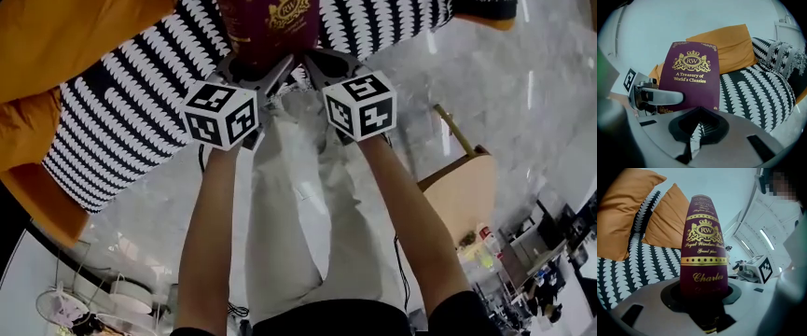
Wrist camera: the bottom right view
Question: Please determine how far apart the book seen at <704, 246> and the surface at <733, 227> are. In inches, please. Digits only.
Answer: 148.2

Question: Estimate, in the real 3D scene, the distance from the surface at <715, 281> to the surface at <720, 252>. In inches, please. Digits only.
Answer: 1.9

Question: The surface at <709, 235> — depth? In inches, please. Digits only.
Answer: 3.2

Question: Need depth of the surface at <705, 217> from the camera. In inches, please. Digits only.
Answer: 3.4

